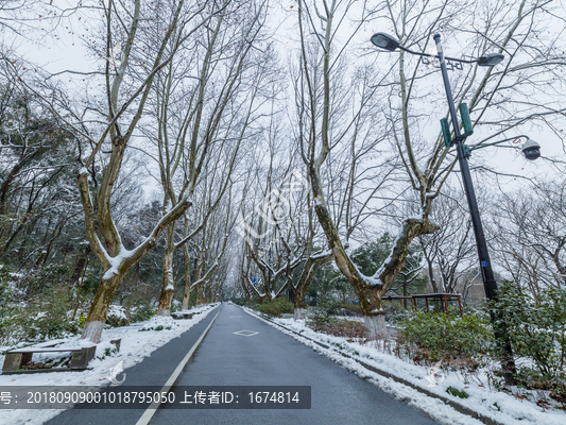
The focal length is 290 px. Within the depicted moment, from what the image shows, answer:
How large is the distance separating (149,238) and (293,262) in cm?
1563

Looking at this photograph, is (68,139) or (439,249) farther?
(439,249)

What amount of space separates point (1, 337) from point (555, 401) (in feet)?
39.4

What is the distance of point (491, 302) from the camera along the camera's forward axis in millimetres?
4656

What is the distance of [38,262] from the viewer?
20680 mm

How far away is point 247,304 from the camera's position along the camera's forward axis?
50163mm

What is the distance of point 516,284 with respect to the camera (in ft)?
17.0

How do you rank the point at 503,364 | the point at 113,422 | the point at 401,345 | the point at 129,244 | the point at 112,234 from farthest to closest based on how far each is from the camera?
1. the point at 129,244
2. the point at 112,234
3. the point at 401,345
4. the point at 503,364
5. the point at 113,422

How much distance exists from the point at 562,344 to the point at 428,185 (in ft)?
23.4

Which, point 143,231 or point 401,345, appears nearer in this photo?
point 401,345

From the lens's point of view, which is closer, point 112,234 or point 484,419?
point 484,419

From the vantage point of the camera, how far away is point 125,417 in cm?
358

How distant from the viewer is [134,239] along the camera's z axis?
2743 centimetres

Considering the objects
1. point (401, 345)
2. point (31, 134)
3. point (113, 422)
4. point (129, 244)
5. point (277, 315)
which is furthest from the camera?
point (129, 244)

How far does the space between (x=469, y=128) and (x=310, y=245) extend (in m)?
12.5

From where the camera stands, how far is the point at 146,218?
28.8 m

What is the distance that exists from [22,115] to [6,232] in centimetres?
696

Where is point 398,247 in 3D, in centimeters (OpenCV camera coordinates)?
(367, 110, 939)

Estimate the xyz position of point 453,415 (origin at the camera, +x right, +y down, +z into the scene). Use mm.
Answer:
(2077, 2476, 3613)

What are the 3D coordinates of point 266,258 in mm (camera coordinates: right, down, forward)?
(-2135, 5691, 36056)

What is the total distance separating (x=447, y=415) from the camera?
3.64 metres

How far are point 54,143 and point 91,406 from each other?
16900 mm

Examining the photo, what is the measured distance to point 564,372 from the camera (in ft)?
13.1
